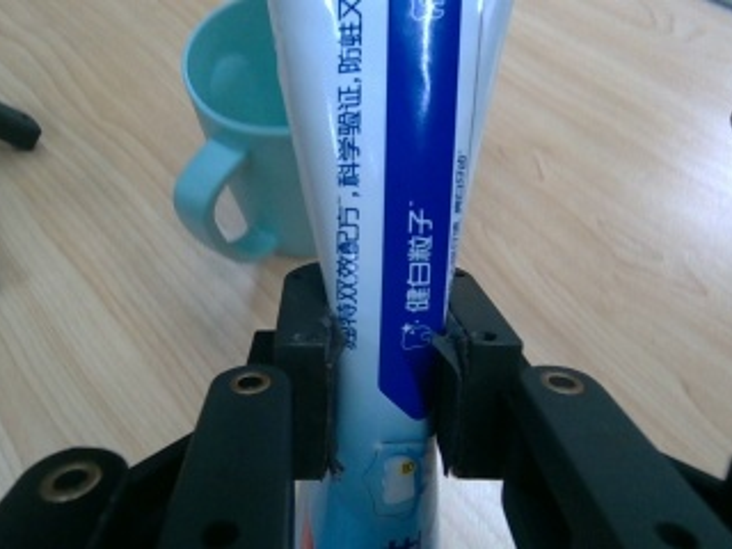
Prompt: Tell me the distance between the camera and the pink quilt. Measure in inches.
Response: I can't tell, because I don't see any pink quilt.

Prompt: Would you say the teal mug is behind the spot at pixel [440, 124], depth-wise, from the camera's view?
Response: Yes.

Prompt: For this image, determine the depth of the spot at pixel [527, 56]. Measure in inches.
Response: The depth is 13.5 inches.

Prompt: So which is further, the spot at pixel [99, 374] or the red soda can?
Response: I can't find the red soda can in this picture.

